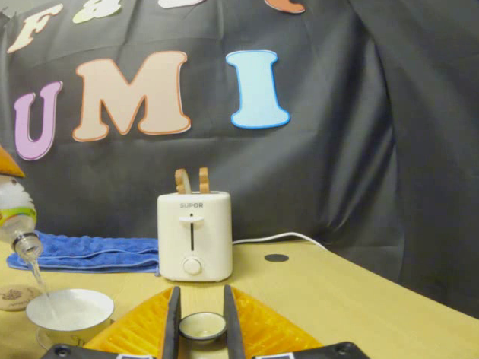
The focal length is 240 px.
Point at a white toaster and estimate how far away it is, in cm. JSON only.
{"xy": [195, 234], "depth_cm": 42.0}
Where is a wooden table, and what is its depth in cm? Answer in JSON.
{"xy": [363, 322], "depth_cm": 22.7}
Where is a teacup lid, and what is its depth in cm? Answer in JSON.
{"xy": [202, 328], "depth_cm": 11.5}
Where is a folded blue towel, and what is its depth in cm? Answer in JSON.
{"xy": [86, 254], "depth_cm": 49.9}
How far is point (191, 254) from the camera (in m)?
0.419
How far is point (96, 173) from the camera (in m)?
0.760
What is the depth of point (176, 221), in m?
0.425
